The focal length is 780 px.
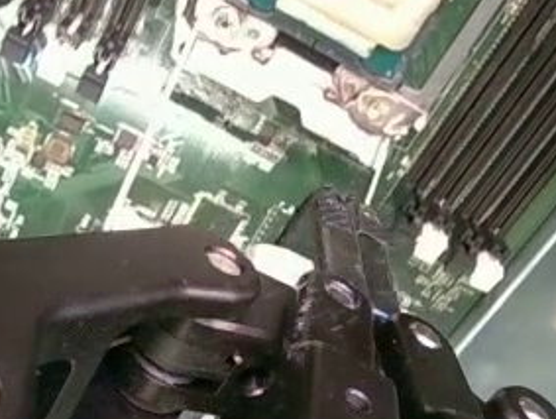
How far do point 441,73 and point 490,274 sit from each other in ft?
0.196

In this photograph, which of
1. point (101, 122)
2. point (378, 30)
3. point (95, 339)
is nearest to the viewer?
point (95, 339)

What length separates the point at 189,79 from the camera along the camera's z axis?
8.68 inches

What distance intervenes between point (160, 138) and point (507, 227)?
10.7 centimetres

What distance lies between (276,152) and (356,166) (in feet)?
0.079

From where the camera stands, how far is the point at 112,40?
8.36 inches

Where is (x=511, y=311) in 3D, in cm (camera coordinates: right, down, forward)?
(7.2, 3.2, 24.0)

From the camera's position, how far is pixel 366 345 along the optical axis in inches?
4.40

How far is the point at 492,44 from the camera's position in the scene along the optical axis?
0.216 meters

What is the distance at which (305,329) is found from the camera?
10.7cm

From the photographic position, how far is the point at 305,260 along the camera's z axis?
141 millimetres

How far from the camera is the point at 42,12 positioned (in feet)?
0.674

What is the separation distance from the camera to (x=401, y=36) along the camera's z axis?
207 millimetres

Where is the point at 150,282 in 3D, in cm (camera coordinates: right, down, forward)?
(-1.6, 0.9, 9.9)

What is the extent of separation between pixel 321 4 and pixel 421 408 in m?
0.126

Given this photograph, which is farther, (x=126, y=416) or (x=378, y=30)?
(x=378, y=30)

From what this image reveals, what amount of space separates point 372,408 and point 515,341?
0.501ft

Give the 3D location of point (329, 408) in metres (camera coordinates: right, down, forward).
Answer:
(0.006, 0.022, 0.086)

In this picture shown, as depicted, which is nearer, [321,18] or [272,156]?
[321,18]

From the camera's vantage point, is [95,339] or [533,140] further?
[533,140]

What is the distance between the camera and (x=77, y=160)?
23.2 cm

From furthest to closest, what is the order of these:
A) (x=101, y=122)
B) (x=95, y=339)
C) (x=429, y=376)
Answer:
(x=101, y=122) → (x=429, y=376) → (x=95, y=339)

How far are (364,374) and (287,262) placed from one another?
43mm
